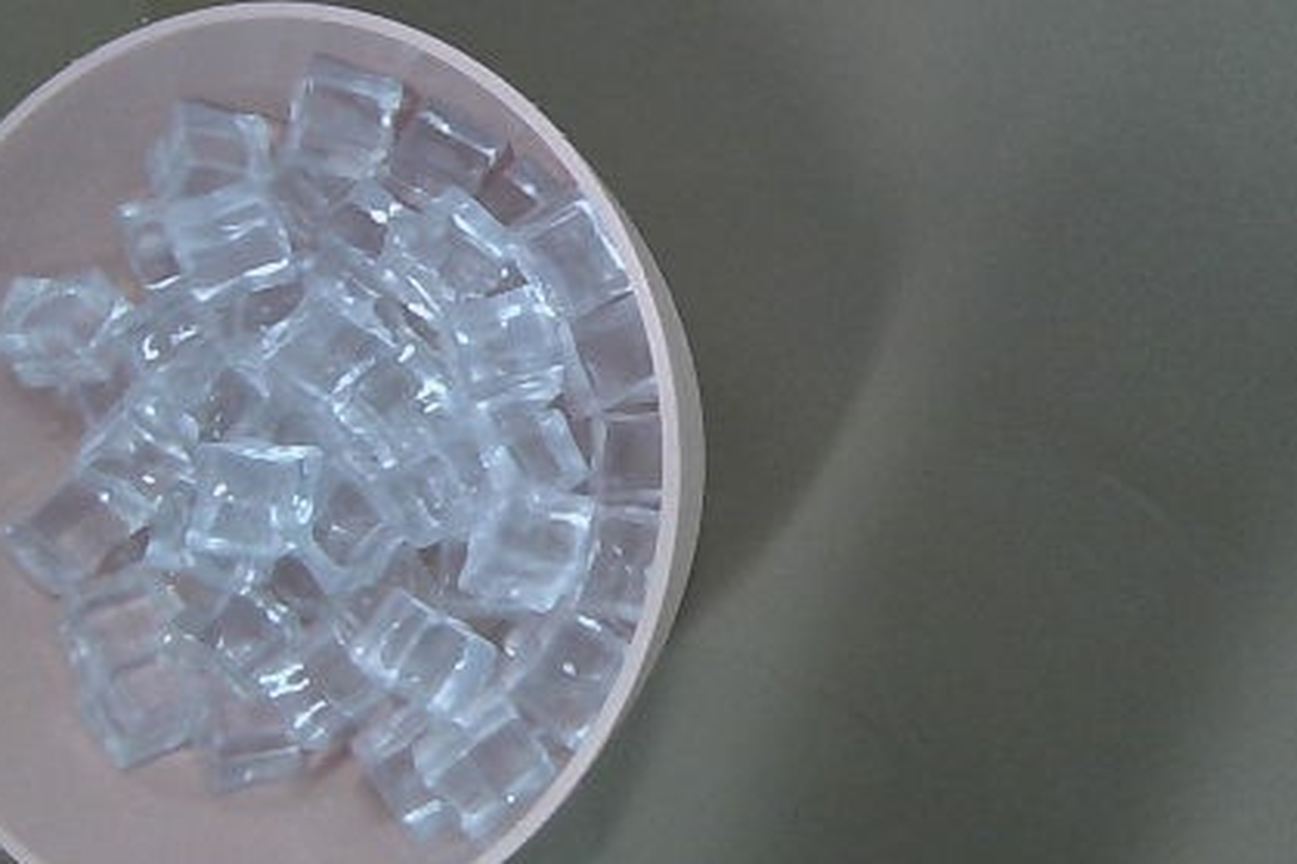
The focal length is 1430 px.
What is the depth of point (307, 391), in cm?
33.6
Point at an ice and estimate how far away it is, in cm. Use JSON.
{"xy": [63, 540], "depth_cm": 35.2}
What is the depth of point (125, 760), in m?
0.340
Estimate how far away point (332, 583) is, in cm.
33.4
